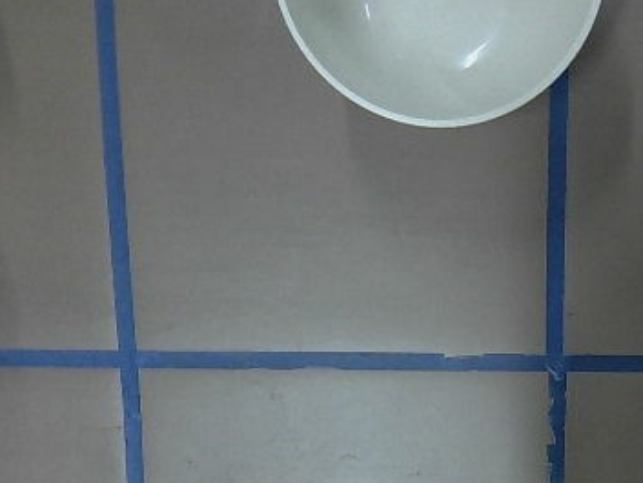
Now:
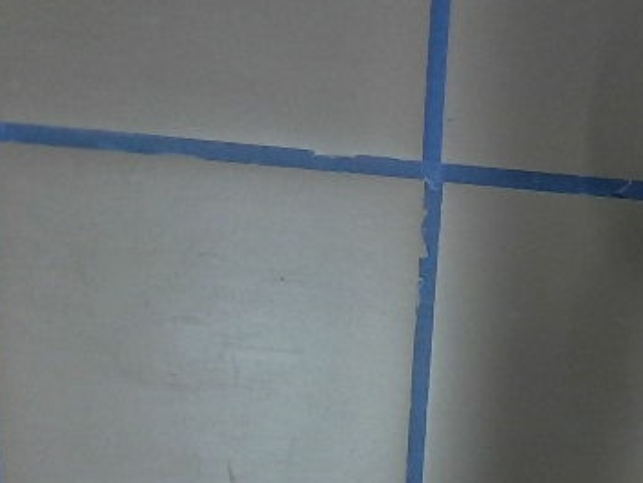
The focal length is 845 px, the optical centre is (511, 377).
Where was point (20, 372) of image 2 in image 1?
out of view
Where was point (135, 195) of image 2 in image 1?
[279, 408]
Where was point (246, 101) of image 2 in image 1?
[379, 314]
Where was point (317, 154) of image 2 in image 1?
[447, 356]
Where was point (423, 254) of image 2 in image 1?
[551, 440]
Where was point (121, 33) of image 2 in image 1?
[263, 263]
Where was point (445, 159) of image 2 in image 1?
[567, 351]
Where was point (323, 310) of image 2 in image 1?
out of view
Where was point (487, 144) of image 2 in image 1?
[606, 334]
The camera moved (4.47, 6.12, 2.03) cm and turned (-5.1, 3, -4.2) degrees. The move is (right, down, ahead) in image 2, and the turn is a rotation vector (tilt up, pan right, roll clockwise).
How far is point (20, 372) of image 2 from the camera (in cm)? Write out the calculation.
Match in image 1: out of view, so can't triangulate
Depth ~ 47.1 cm
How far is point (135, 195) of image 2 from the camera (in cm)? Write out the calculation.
Match in image 1: (279, 408)
Lens distortion: small
With the camera's turn undone = (279, 408) rotated by (5.1, -3, 4.2) degrees = (231, 314)
Parallax in y = 314 - 195 = 119 px
Pixels from centre = 314 - 377 = -63 px
Depth = (focal length * move down - pixels from centre * move ahead) / parallax = (845 * 6.12 - (-63) * 2.03) / 119 = (5171.4 - (-127.89)) / 119 = 5299.29 / 119 = 44.5 cm
